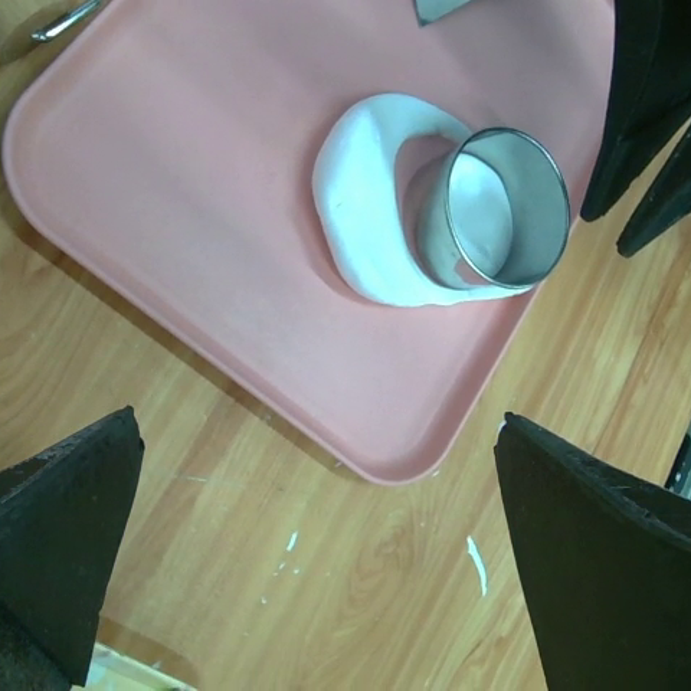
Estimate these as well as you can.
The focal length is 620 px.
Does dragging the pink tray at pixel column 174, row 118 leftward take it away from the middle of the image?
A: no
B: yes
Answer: B
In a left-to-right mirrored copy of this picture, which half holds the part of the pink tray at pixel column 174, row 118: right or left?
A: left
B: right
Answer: B
